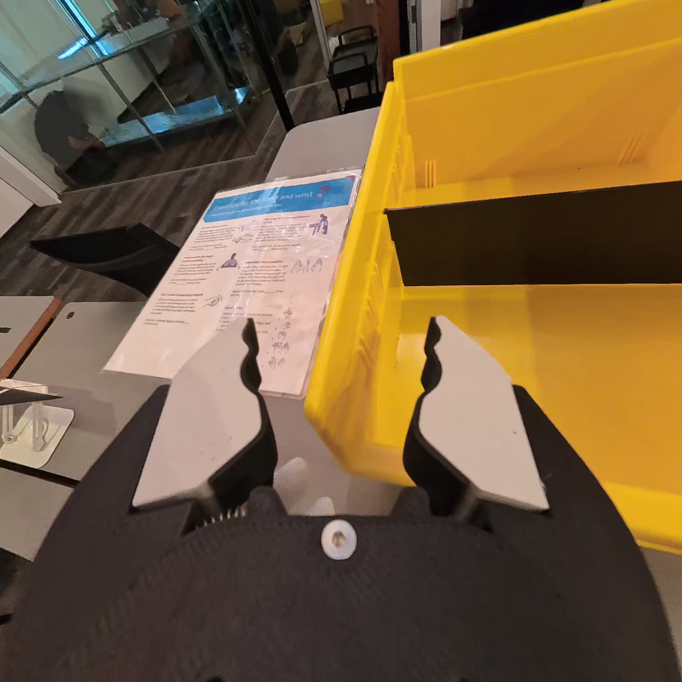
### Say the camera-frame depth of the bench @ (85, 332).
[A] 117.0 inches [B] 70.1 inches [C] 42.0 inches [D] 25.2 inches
[C]

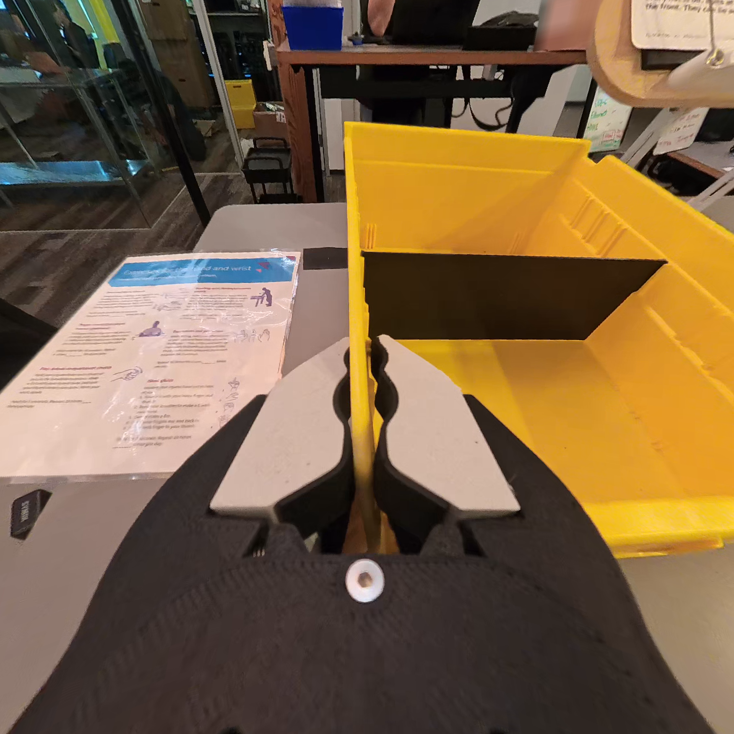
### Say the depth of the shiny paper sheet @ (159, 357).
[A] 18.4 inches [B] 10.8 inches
[B]

